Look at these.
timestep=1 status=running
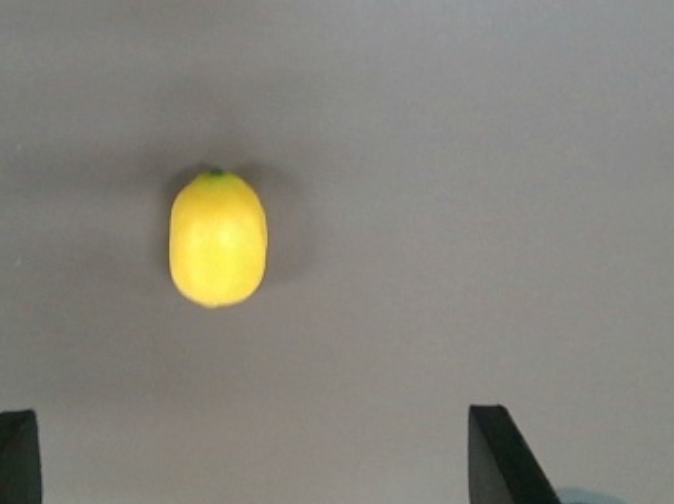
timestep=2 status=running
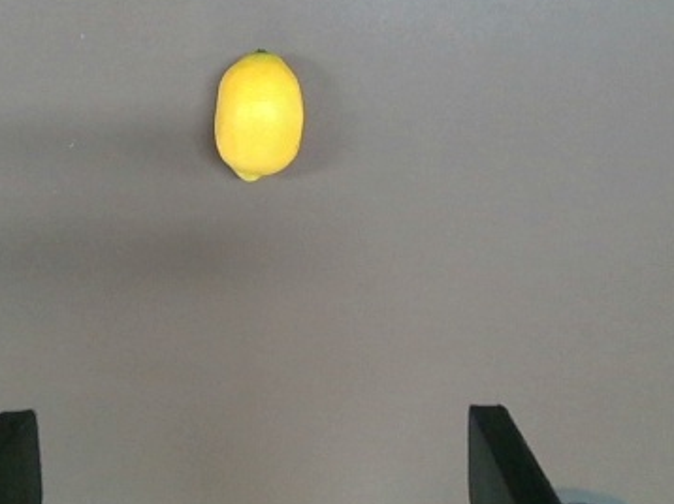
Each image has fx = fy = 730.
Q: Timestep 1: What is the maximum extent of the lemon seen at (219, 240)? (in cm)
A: 8.6
